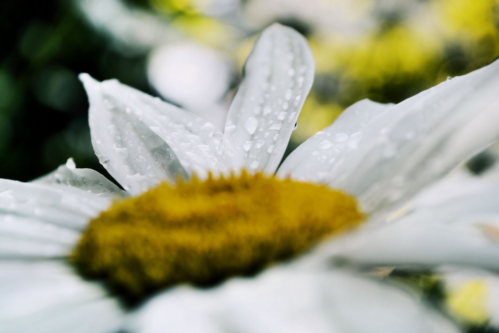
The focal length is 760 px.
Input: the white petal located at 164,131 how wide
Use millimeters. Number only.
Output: 10
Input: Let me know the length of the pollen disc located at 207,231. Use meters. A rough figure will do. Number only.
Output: 0.02
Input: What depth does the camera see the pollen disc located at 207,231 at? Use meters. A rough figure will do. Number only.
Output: 0.06
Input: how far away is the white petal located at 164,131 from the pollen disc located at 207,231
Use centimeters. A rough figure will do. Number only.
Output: 2
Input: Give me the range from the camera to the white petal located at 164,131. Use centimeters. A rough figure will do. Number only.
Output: 8
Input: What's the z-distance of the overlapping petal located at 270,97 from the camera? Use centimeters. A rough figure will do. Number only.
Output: 8
